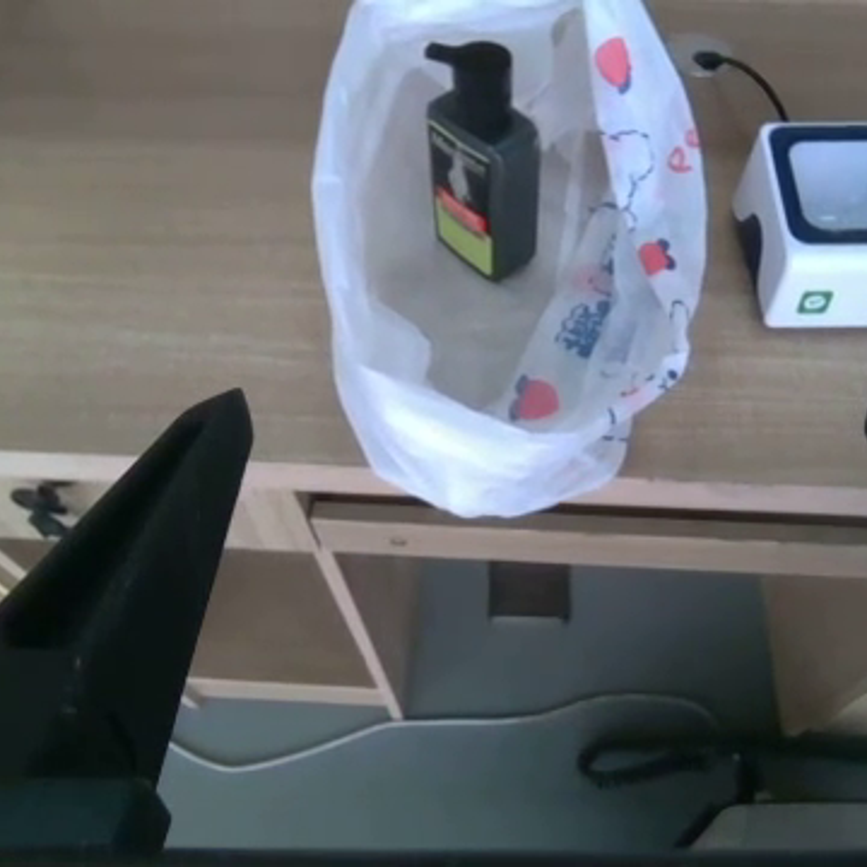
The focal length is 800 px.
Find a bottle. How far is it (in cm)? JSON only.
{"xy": [485, 140], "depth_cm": 42.3}
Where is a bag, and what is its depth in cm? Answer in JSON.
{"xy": [499, 374], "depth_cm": 45.8}
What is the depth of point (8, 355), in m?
0.472
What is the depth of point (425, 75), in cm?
52.6
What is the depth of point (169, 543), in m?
0.098
